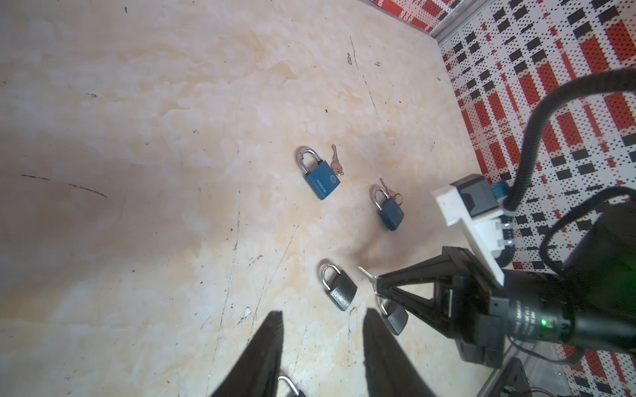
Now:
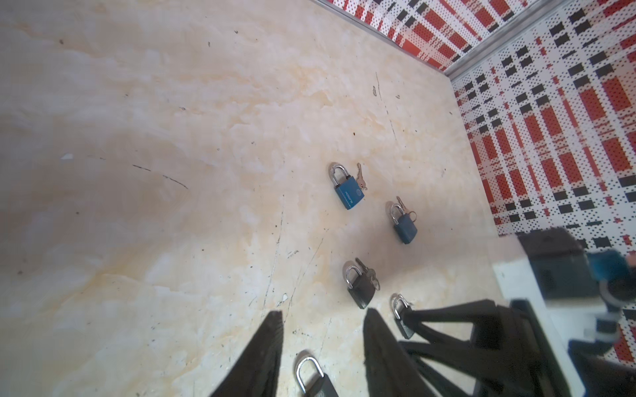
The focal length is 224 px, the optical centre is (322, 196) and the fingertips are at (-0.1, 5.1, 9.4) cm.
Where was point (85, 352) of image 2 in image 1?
out of view
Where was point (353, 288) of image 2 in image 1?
[331, 289]
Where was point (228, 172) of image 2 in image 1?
[163, 171]
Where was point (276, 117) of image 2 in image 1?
[225, 97]
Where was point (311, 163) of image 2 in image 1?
[273, 150]
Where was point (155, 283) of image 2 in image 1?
[67, 321]
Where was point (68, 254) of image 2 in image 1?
out of view
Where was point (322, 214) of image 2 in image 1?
[291, 208]
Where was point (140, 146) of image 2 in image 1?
[31, 149]
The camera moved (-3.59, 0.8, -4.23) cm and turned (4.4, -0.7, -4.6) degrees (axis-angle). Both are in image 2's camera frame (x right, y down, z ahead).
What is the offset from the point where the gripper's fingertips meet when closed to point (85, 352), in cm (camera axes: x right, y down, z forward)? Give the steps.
Same point in image 1: out of view, so can't triangulate
Depth by eye ≈ 16.1 cm
Right of the camera ≈ -17.1 cm
Down from the camera ≈ 10.5 cm
From the fingertips = (right, down, depth) − fingertips = (-17.1, 10.5, 16.1) − (-0.1, 5.1, 9.4) = (-17.0, 5.4, 6.7) cm
Would closing now pinch that exact spot? no
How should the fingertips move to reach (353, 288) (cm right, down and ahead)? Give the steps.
Same point in image 1: (331, 289)
Lens distortion: small
Without the rotation = (331, 289) rotated by (-4.4, 0.7, 4.6) degrees = (326, 310)
Disparity in x = 326 − 353 = -27 px
Pixels from centre = 326 − 322 = 4 px
Depth = (focal length × move right − pixels from centre × move ahead) ÷ disparity = (224 × (-3.59) − 4 × (-4.23)) ÷ (-27) = (-804.16 − (-16.92)) ÷ (-27) = -787.24 ÷ (-27) = 29.2 cm
Right of the camera ≈ 4.1 cm
Down from the camera ≈ 11.2 cm
From the fingertips = (right, down, depth) − fingertips = (4.1, 11.2, 29.2) − (-0.1, 5.1, 9.4) = (4.2, 6.1, 19.8) cm
Would closing now pinch that exact spot? no
